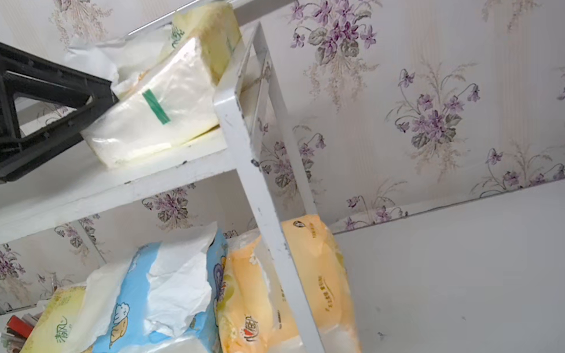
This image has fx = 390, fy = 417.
Q: Is the spot at pixel (264, 330) nearer than 30 inches to the camera or not?
A: Yes.
Q: Estimate the distance that separates the spot at pixel (111, 146) and the spot at pixel (154, 73). Use a full sentence.
A: The spot at pixel (111, 146) and the spot at pixel (154, 73) sit about 2.0 inches from each other.
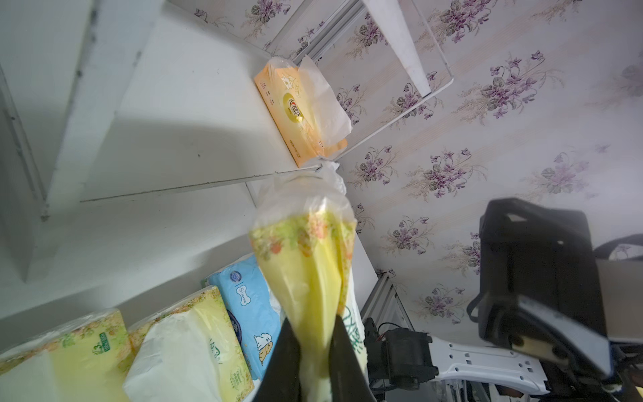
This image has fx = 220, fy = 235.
Q: Is the spot at pixel (410, 180) nearer than 20 inches to the camera or not?
A: No.
Q: Estimate the distance that separates the spot at pixel (410, 180) and the spot at pixel (459, 172). Use a full sentence.
A: The spot at pixel (410, 180) and the spot at pixel (459, 172) sit about 5.2 inches from each other.
